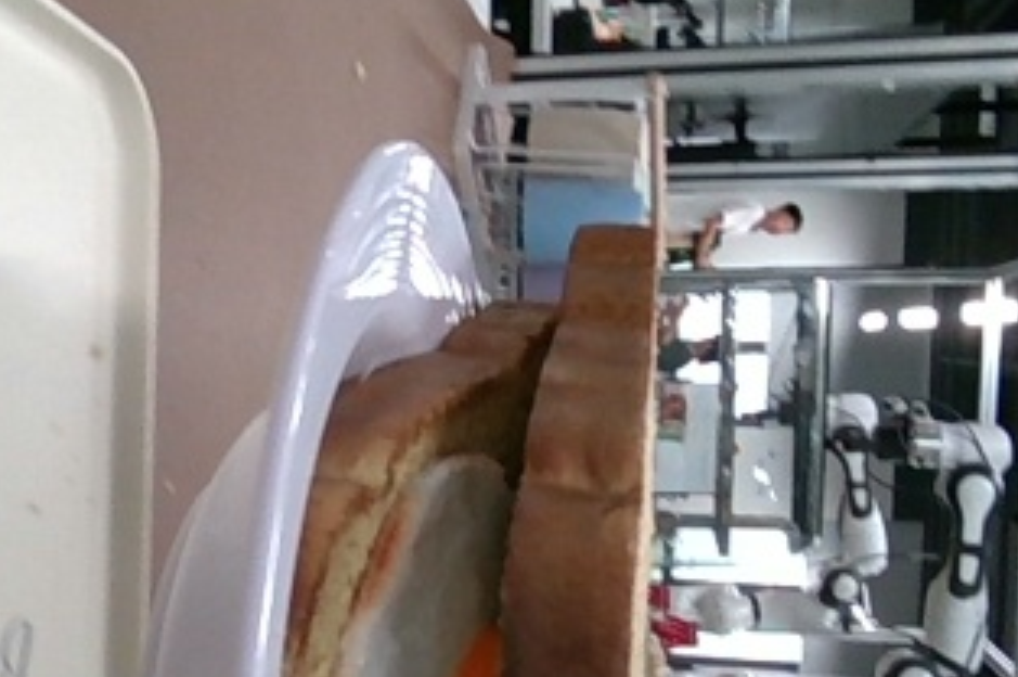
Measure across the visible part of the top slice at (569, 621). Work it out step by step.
True span ≈ 2.3 cm
Opposite edges: (499, 621), (645, 623)
Span in pixels = √((645 - 499)² + (623 - 621)²) = 146 px
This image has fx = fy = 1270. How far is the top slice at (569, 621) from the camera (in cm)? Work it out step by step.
Depth = focal length × true span / span in pixels = 1270 × 2.3 / 146 = 20.0 cm
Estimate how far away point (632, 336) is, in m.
0.227
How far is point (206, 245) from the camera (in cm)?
52.6
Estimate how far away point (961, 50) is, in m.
1.196
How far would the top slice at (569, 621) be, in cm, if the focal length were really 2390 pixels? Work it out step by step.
Depth = focal length × true span / span in pixels = 2390 × 2.3 / 146 = 37.7 cm
